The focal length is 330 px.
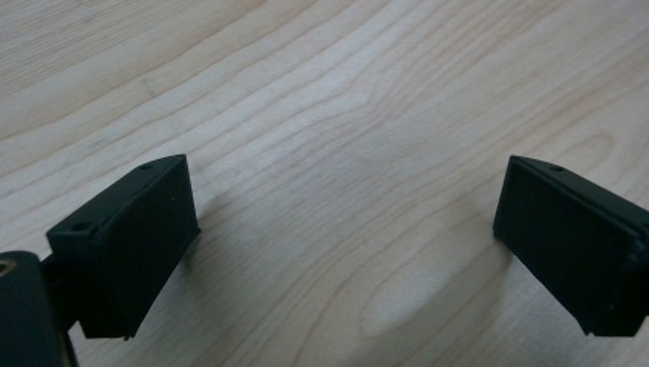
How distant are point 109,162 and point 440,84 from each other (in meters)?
0.11

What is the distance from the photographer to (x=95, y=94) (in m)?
0.12

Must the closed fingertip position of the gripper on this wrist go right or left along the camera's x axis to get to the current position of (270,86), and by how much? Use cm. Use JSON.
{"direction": "left", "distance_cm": 2.4}

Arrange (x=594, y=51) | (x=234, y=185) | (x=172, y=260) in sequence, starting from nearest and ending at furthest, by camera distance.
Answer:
(x=172, y=260) → (x=234, y=185) → (x=594, y=51)

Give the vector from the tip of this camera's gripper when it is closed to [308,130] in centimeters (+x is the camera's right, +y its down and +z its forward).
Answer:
(-1.0, -1.3, 0.2)

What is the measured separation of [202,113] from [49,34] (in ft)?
0.24

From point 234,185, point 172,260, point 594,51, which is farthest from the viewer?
point 594,51

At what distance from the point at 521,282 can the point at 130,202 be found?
99mm

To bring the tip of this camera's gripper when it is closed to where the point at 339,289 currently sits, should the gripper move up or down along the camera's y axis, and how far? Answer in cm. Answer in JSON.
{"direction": "down", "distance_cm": 3.4}

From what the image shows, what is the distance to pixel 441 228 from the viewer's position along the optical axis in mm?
98

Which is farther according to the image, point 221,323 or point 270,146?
point 270,146

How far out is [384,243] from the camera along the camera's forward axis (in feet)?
0.31

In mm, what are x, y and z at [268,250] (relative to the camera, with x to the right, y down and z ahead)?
(-16, 19, 95)

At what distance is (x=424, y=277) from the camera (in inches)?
3.62

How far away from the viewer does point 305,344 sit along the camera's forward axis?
8.5cm

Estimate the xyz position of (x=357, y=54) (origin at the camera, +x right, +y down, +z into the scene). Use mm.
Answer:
(12, -48, 123)

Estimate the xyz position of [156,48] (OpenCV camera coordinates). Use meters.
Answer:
(-0.063, -0.051, 0.123)

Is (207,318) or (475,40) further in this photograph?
(475,40)

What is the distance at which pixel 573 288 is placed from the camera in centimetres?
6.6

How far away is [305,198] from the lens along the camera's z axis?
10.1cm

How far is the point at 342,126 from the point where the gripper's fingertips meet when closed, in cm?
1.5

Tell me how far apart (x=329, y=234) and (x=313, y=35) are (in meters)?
0.08

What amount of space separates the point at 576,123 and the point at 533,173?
5.8 cm

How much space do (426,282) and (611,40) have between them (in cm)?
12.2

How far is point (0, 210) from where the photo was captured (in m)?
0.10

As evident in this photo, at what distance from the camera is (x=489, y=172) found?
0.10m

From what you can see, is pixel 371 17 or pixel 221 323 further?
pixel 371 17
